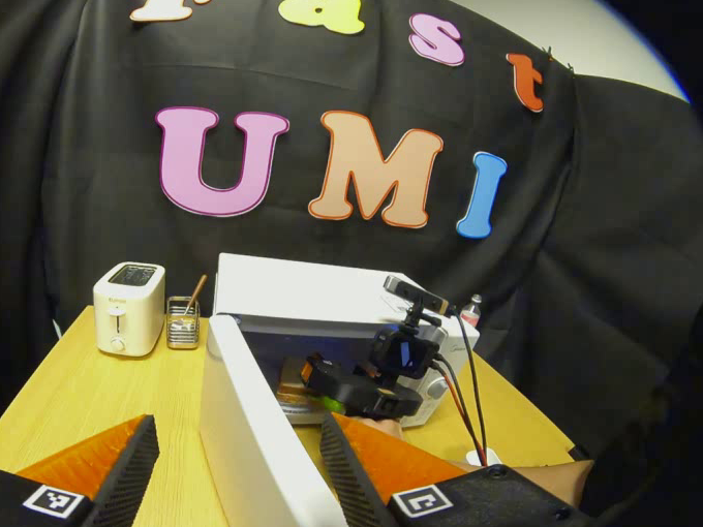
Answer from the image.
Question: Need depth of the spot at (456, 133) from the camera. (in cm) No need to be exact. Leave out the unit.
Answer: 85

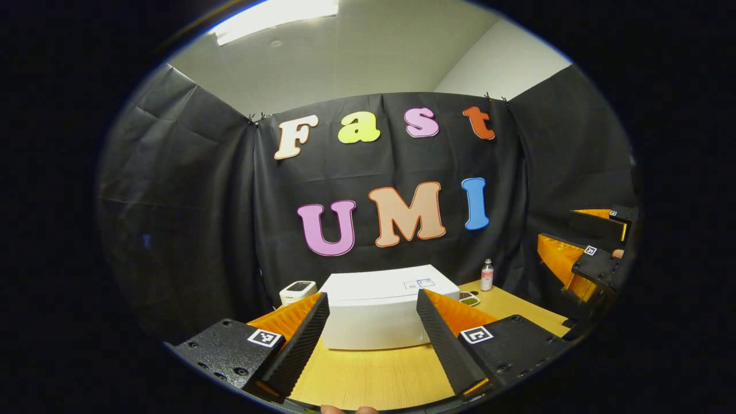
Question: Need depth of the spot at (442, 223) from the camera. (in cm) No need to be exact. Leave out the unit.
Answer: 83

